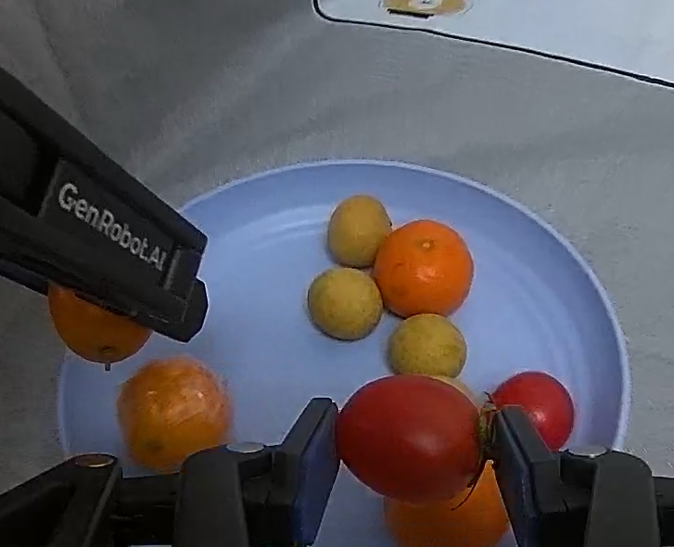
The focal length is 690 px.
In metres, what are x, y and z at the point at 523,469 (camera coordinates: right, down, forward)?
(0.028, 0.031, 0.102)

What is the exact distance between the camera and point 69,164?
0.335 ft

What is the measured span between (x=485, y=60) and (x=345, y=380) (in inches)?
9.58

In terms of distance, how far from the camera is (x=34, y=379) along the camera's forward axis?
10.54 inches

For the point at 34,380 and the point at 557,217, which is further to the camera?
the point at 557,217

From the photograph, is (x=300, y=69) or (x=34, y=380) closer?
(x=34, y=380)

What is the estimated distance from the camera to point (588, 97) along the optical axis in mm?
367

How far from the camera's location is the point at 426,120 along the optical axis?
364 mm

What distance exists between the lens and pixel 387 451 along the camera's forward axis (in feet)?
0.422

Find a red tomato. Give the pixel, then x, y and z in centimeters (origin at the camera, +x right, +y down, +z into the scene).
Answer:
(413,438), at (1.4, 3.1, 12.8)

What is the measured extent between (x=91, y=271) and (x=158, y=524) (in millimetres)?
42

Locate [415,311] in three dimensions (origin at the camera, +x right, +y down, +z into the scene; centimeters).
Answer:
(2.9, 1.4, 25.7)

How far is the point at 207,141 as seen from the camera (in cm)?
37.0

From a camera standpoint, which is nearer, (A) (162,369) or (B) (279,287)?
(A) (162,369)

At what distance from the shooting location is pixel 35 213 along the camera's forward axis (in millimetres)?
98

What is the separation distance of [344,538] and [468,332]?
0.300 feet

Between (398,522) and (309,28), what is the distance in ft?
1.136

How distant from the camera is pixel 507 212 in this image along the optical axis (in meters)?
0.277
